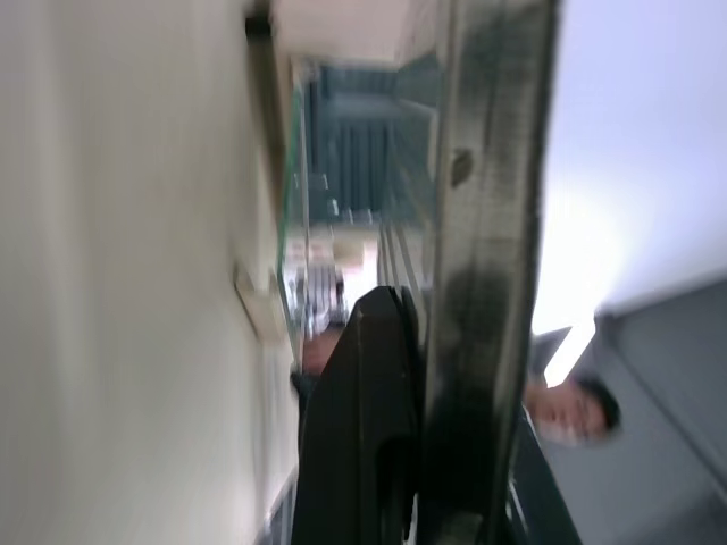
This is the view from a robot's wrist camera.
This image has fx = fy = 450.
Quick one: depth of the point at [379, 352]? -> around 7 cm
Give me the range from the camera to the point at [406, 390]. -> around 6 cm
